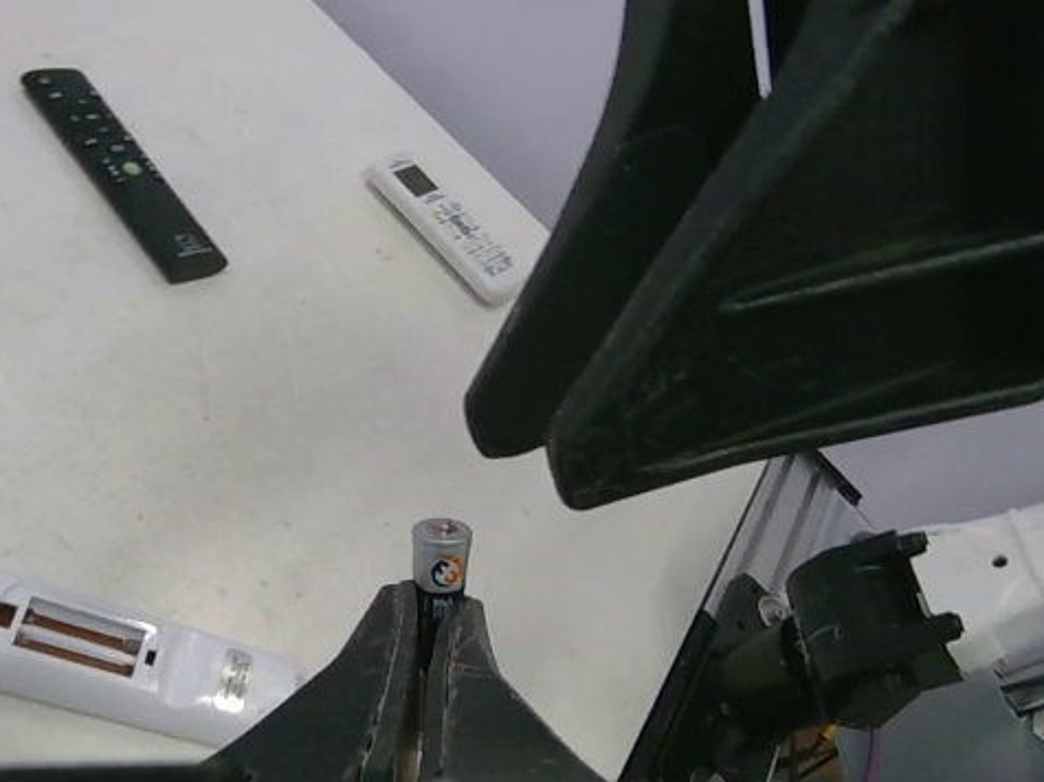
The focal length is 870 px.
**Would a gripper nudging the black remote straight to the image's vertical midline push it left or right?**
right

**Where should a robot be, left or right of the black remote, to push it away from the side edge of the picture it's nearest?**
left

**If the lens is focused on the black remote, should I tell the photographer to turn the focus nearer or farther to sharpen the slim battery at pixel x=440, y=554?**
nearer

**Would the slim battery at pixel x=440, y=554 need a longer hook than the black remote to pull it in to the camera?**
no

